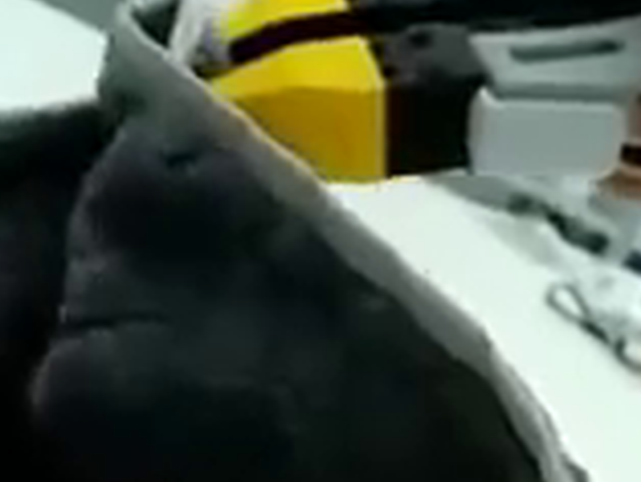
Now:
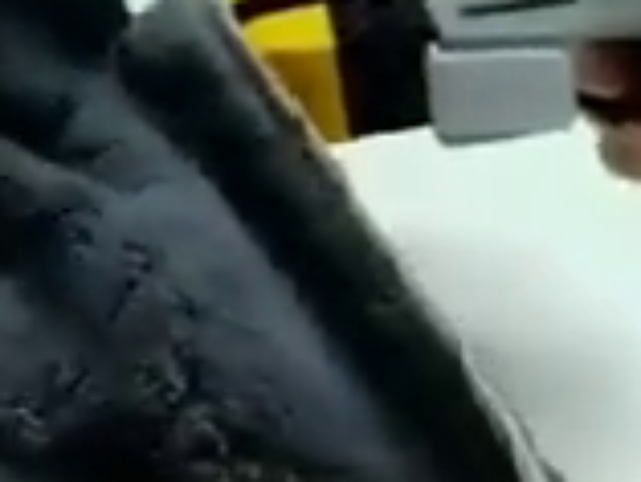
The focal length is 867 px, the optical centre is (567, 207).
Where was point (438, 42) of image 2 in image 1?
moved
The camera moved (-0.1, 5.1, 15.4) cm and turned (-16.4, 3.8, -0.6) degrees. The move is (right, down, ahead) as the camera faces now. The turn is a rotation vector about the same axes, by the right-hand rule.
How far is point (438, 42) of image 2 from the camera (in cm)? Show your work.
Match in image 1: it moved, so can't triangulate
Estimated depth ≈ 19.1 cm
